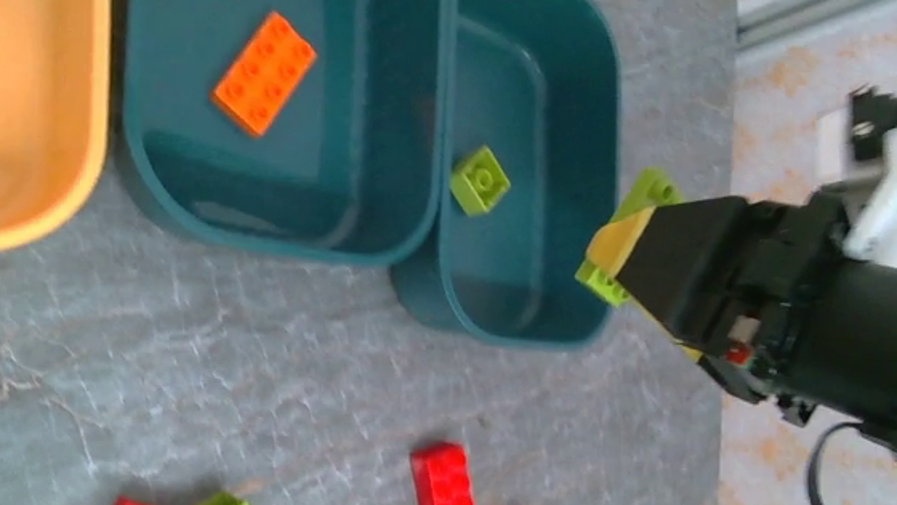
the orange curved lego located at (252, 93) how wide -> That'd be about 3.3 cm.
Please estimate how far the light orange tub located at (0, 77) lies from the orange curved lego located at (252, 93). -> About 11.6 cm, straight-line.
